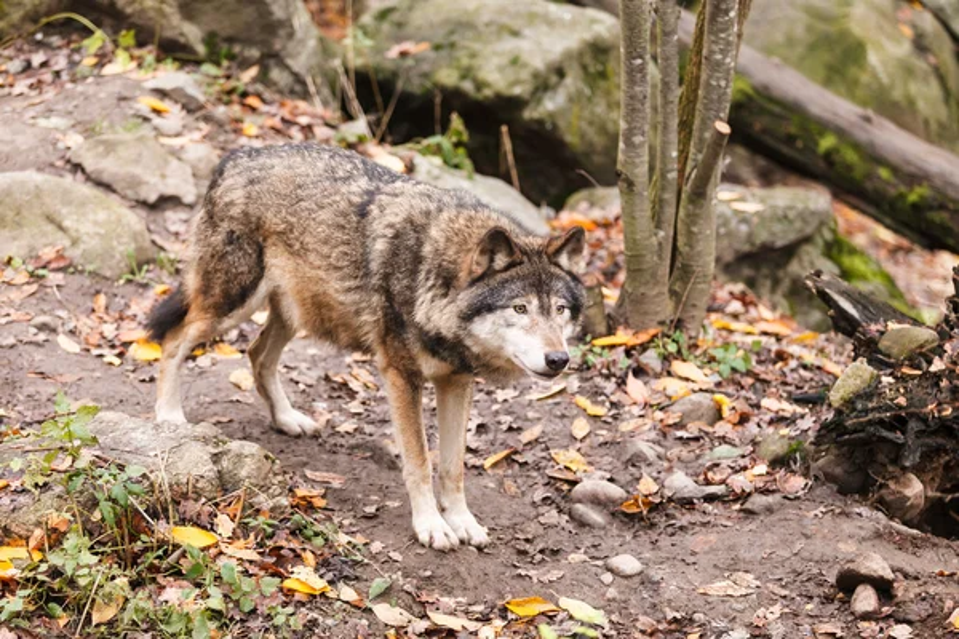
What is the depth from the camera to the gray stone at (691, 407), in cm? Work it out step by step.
Edge pixels: (667, 410), (720, 411)
Actual size parallel to the image plane ≈ 36.4 cm
Size in pixels = √((720 - 667)² + (411 - 410)²) = 53 px
Focal length ≈ 1010 px
Distance = focal length · actual size / size in pixels = 1010 · 36.4 / 53 = 693.7 cm
